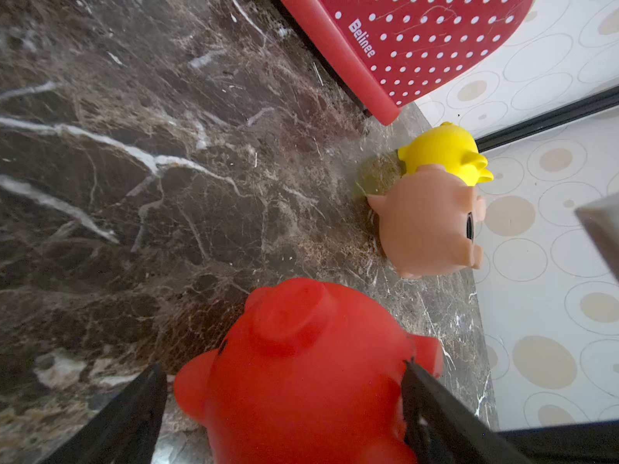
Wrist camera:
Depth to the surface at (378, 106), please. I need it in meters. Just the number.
0.363
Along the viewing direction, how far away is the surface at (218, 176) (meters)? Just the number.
0.175
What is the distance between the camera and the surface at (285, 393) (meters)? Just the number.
0.089
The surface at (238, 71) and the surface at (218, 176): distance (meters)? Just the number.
0.094
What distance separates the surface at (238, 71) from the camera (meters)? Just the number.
0.209
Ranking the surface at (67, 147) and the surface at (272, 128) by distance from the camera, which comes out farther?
surface at (272, 128)
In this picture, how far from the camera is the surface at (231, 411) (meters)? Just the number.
0.092
